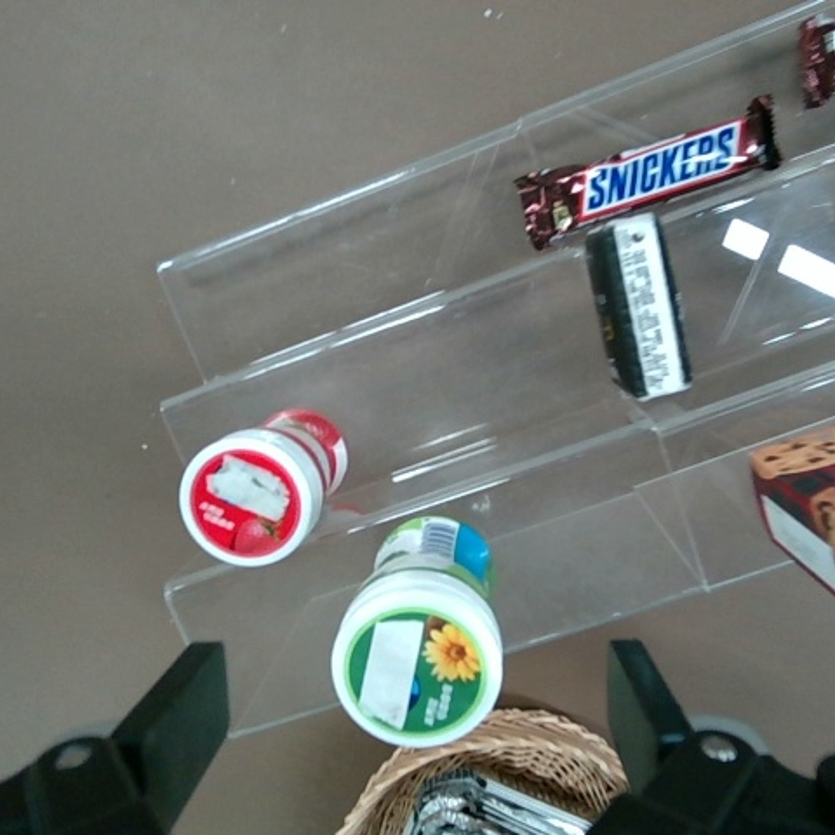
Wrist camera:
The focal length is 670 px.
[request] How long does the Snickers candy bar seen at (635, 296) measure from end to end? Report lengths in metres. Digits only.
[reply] 0.074
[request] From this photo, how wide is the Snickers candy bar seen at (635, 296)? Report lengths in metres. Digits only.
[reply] 0.034
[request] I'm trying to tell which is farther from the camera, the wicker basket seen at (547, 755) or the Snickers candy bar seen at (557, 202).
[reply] wicker basket
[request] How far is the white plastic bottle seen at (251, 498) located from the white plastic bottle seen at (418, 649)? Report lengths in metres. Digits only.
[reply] 0.098
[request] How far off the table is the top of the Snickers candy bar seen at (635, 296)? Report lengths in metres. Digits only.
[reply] 0.145
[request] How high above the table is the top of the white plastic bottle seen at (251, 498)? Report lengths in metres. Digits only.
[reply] 0.175
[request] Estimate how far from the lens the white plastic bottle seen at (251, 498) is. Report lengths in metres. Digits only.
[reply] 0.265
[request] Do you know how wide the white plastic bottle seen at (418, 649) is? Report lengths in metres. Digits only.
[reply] 0.050
